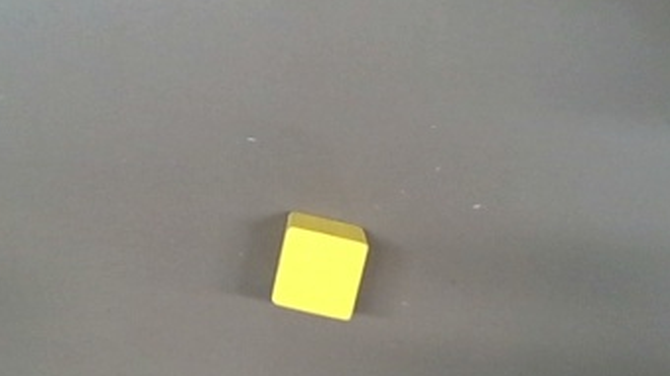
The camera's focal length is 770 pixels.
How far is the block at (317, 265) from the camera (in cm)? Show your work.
Physical span ≈ 5.0 cm
Endpoints: (281, 257), (362, 275)
Apparent span = √((362 − 281)² + (275 − 257)²) = 83 px
Distance from the camera = focal length × physical span ÷ apparent span = 770 × 5.0 ÷ 83 = 46.4 cm
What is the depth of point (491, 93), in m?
0.469
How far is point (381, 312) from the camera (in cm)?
50.2
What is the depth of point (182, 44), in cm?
47.8
